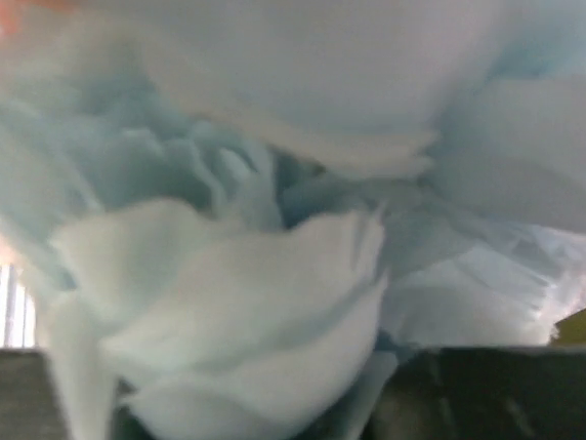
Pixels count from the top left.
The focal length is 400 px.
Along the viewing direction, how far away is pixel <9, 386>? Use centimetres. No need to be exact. Its depth is about 3 centimetres.
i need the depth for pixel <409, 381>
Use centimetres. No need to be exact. Close to 4 centimetres.
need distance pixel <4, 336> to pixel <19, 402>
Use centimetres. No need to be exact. Best guess: 52 centimetres.
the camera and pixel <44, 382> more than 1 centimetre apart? yes
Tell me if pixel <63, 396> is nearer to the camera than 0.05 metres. yes
